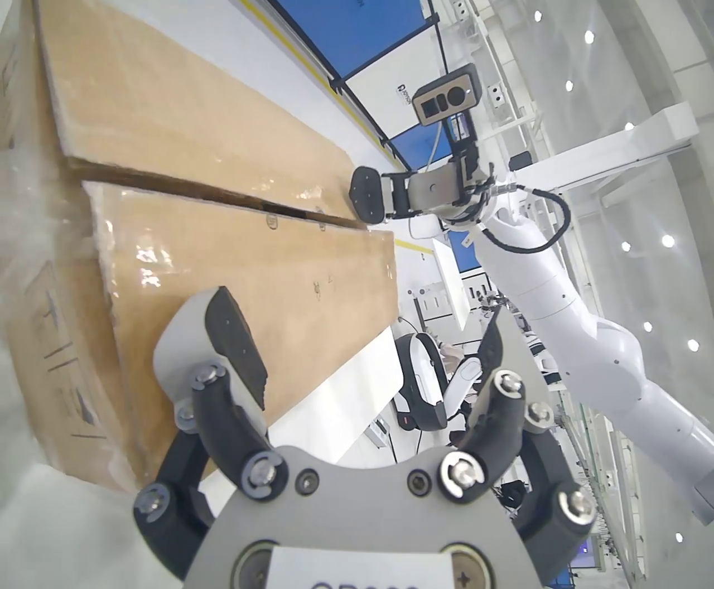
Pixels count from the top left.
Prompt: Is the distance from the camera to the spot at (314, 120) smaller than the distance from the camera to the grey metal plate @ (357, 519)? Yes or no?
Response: no

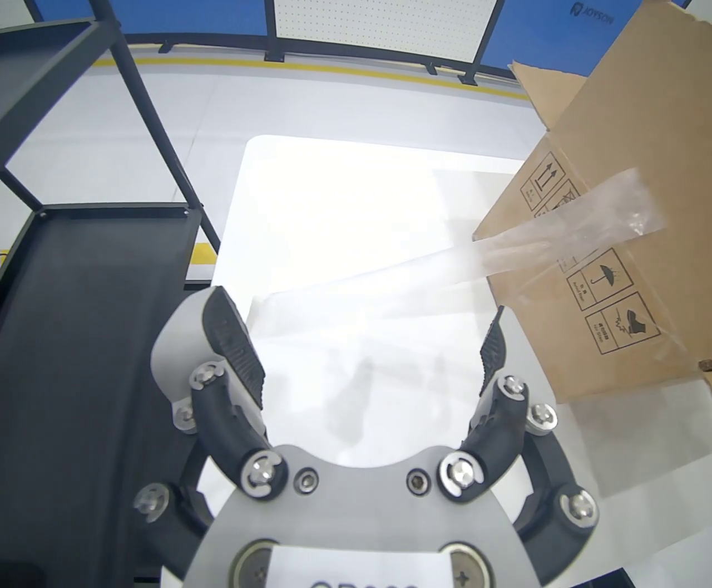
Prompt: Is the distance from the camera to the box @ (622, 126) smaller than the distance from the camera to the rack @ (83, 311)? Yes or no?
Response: yes

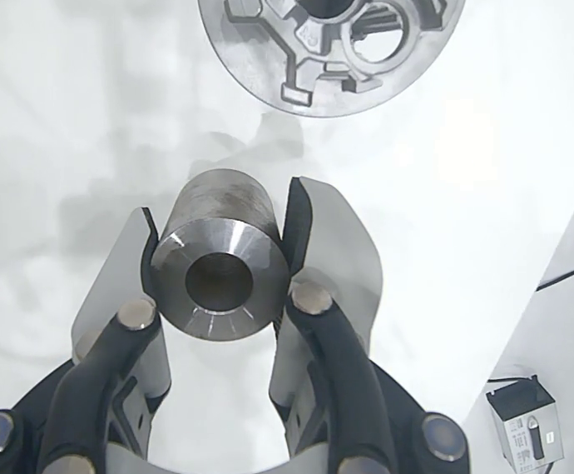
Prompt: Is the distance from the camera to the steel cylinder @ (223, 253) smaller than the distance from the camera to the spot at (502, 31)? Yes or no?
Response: yes

